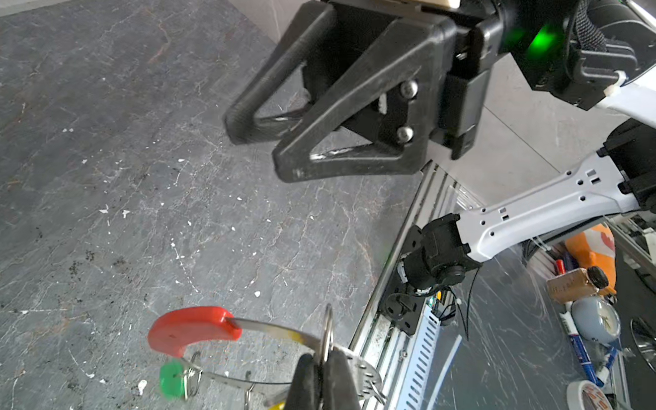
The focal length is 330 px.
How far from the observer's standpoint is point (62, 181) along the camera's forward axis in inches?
16.64

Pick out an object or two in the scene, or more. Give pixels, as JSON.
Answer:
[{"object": "keys", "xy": [362, 373]}]

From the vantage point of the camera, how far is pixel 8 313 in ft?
1.13

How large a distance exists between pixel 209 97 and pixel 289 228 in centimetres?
27.3

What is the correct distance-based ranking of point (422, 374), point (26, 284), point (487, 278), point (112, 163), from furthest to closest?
point (487, 278), point (422, 374), point (112, 163), point (26, 284)

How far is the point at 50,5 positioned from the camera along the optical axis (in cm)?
53.0

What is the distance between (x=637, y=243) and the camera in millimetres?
1097

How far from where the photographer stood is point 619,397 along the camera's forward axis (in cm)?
69.1

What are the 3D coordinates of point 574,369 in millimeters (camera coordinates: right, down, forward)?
(496, 306, 699)

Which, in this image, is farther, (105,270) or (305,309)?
(305,309)

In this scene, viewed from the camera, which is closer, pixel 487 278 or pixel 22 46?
pixel 22 46

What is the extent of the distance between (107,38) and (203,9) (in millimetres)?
227

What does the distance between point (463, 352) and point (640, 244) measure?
928 mm

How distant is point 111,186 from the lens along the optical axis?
44.7cm

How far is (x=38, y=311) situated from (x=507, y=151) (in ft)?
2.72

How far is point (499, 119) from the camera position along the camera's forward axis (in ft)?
2.30

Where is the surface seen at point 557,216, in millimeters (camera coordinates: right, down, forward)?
(288, 12, 424)

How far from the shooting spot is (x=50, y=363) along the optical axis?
34.4 cm
